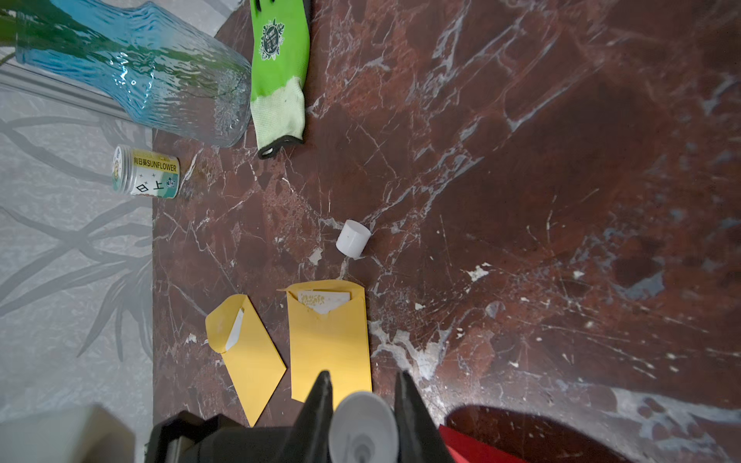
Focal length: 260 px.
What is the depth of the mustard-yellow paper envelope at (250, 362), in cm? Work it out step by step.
Real size ≈ 12.8 cm
Opposite edges: (221, 304), (269, 399)
Apparent size = √((269 - 221)² + (399 - 304)²) = 106 px
Distance from the camera = focal length · real size / apparent size = 260 · 12.8 / 106 = 31.4 cm
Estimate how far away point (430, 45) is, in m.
0.202
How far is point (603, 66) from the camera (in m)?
0.141
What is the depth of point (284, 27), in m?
0.289
